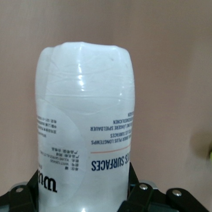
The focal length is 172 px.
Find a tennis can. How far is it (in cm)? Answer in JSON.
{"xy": [82, 110], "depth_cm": 12.4}
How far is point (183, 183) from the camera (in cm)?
40.5
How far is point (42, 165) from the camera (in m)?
0.132
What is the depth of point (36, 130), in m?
0.286
